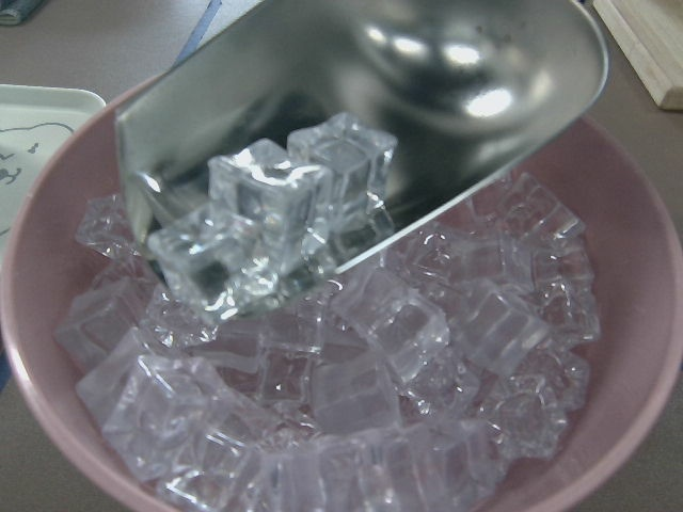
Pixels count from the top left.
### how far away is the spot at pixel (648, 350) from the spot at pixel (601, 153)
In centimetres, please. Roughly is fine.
7 centimetres

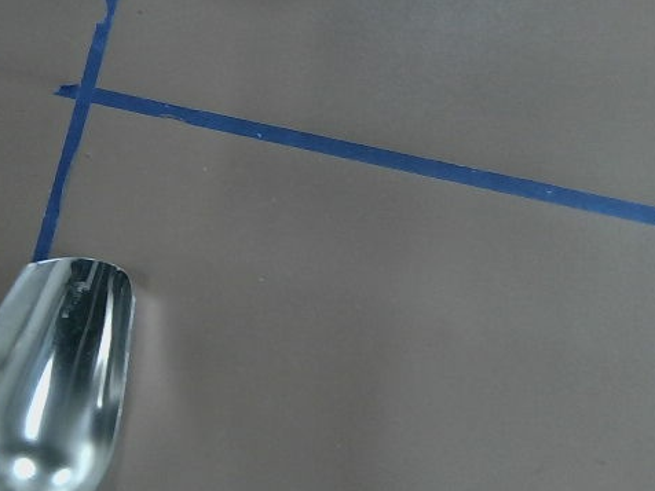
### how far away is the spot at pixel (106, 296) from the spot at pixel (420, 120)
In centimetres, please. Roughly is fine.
21 centimetres

